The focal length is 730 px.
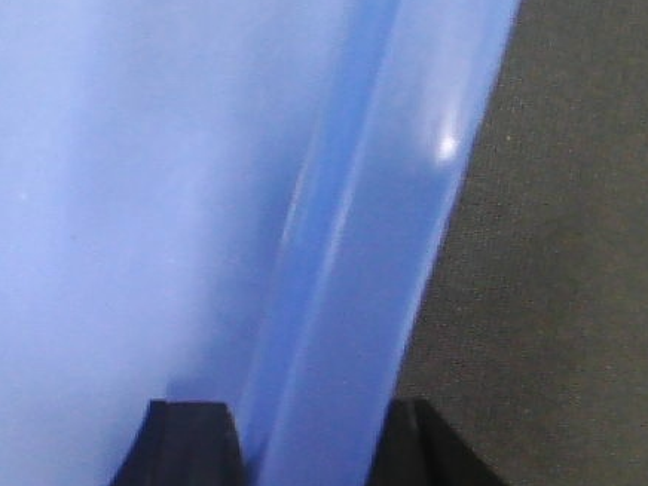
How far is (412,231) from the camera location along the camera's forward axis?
0.091 m

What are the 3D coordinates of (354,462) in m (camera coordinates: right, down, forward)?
(0.004, 0.027, 0.089)

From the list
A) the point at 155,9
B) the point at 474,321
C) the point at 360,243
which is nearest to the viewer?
the point at 360,243

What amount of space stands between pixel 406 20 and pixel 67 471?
10.8 centimetres

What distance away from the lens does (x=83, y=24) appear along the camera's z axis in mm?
131

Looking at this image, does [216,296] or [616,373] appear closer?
[216,296]

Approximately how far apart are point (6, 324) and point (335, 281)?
0.265 feet

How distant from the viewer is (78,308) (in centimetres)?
14.0

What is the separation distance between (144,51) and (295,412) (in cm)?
7.6

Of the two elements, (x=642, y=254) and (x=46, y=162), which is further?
(x=642, y=254)

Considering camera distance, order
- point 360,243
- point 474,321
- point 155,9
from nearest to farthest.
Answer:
point 360,243 → point 155,9 → point 474,321

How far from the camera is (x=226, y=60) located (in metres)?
0.134

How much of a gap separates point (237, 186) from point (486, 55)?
6.1 centimetres

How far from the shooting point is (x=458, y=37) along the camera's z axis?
8.6 centimetres

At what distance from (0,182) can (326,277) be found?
0.253ft

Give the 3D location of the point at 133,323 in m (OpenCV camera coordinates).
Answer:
(-0.037, 0.016, 0.140)

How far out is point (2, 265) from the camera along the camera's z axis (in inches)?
5.42

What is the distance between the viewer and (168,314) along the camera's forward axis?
0.140 metres

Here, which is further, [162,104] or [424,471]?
[162,104]

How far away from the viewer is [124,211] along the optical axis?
137 millimetres

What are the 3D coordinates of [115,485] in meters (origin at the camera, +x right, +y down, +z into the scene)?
(-0.025, 0.029, 0.086)

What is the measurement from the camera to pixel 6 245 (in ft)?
0.451

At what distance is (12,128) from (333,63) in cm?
6.1
